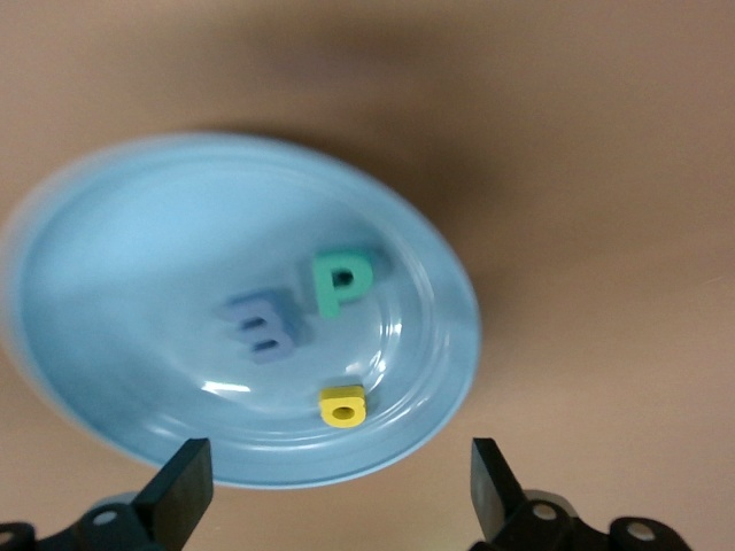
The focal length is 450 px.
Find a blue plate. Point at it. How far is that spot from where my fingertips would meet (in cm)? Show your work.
Where the fingertips would meet: at (343, 448), depth: about 16.4 cm
Blue plate: at (149, 249), depth: about 18.5 cm
Forward = object depth - fingertip depth = 18.5 - 16.4 = 2.1 cm
Right of the fingertips: about -8.2 cm
Down from the fingertips: about -7.5 cm
Total distance = sqrt(forward^2 + right^2 + down^2) = sqrt(2.1^2 + (-8.2)^2 + (-7.5)^2) = 11.3 cm
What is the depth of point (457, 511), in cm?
31.3
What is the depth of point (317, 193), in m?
0.170
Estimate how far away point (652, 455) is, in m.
0.286
